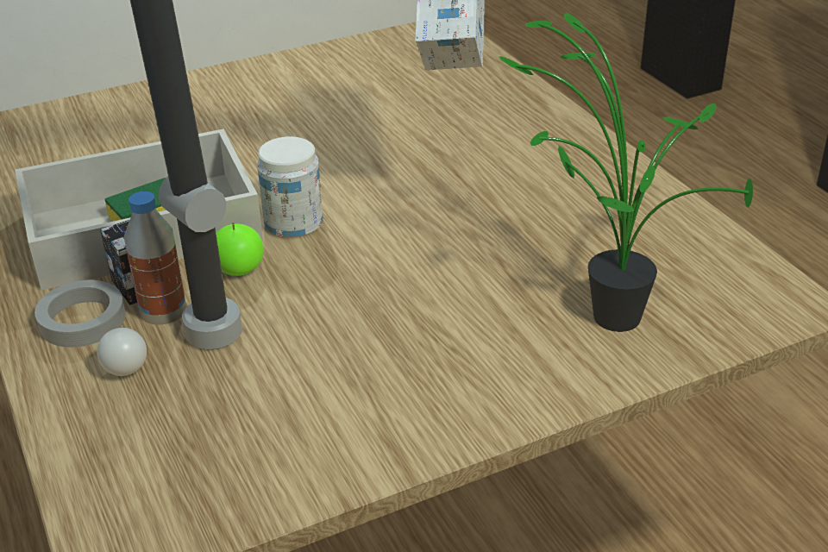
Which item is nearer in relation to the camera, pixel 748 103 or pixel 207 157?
pixel 207 157

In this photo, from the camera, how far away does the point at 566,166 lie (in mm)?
1378

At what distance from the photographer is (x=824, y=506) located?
2.147 m

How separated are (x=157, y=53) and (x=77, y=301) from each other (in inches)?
17.03

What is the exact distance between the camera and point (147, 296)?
1366mm

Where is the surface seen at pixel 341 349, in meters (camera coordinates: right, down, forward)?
(-0.088, 0.089, 1.344)

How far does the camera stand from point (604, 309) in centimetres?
134.3

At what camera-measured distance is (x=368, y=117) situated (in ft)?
5.992

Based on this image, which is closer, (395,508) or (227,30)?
(395,508)

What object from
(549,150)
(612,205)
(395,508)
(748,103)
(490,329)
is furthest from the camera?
(748,103)

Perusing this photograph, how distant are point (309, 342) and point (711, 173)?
6.848ft

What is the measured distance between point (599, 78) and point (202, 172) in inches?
17.78

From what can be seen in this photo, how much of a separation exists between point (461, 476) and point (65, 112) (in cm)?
104.9

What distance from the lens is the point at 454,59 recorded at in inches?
53.57

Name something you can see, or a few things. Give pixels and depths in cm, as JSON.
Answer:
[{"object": "bottle", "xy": [153, 262], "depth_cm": 133.7}, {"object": "jar", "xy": [290, 186], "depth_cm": 148.9}]

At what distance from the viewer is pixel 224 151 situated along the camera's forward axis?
1.628 m

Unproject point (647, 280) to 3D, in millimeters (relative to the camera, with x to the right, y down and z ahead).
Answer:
(277, 6, 1319)

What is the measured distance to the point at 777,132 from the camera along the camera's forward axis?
334.9cm
